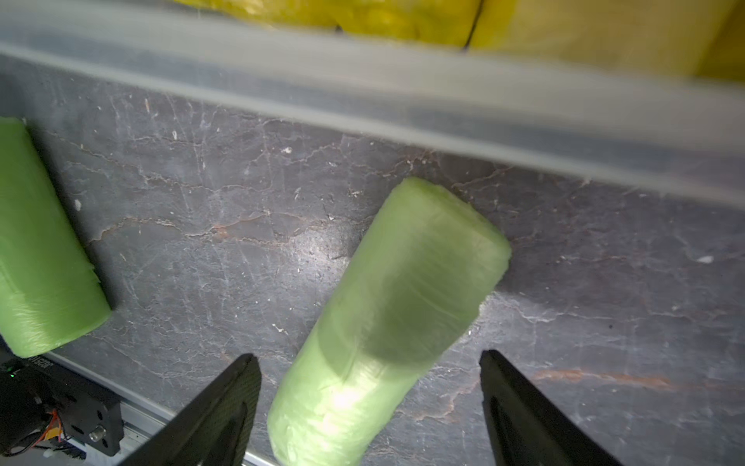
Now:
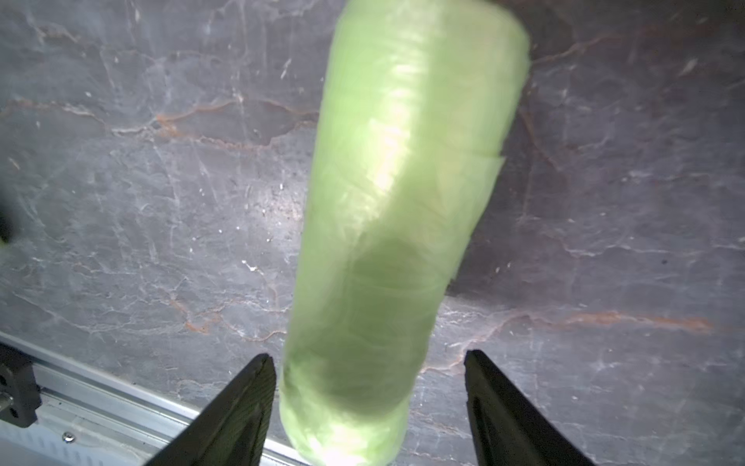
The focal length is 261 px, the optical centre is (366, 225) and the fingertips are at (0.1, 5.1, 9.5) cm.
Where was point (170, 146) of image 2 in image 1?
[222, 244]
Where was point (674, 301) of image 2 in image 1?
[630, 361]
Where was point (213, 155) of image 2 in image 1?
[250, 249]
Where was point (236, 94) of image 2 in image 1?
[265, 210]
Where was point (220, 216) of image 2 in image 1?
[256, 291]
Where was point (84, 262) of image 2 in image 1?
[162, 324]
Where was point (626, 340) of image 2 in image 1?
[596, 396]
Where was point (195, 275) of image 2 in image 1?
[239, 334]
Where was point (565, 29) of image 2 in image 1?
[488, 162]
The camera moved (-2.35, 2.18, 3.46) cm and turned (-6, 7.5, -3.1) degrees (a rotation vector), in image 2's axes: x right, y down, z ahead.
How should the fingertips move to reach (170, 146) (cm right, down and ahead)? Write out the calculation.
In image 1: (222, 244)
Lens distortion: small, but non-square pixels can throw off triangulation
Estimated depth: about 11.5 cm
Right of the camera: about -8.7 cm
Down from the camera: about -3.2 cm
Offset = (right, down, depth) - fingertips = (-8.7, -3.2, 11.5) - (0.1, 5.1, 9.5) = (-8.8, -8.3, 2.0) cm
If I closed now, would that point be between the fingertips? no
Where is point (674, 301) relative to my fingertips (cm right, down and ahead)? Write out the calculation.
In image 1: (630, 361)
Lens distortion: small
Corrected for the turn = (630, 361) rotated by (6, -7.5, 3.1) degrees = (553, 327)
Shift in x = 553 - 674 = -121 px
Pixels from centre = 553 - 366 = 187 px
Depth = (focal length * move right - pixels from centre * move ahead) / shift = (261 * (-2.35) - 187 * 3.46) / (-121) = (-613.35 - 647.02) / (-121) = -1260.37 / (-121) = 10.4 cm
Right of the camera = (x - centre x) * depth / focal length = (674 - 366) * 10.4 / 261 = 12.3 cm
Down from the camera = (y - centre y) * depth / focal length = (301 - 225) * 10.4 / 261 = 3.0 cm
Offset = (right, down, depth) - fingertips = (12.3, 3.0, 10.4) - (0.1, 5.1, 9.5) = (12.2, -2.1, 0.9) cm
If I closed now, would that point be between the fingertips? no
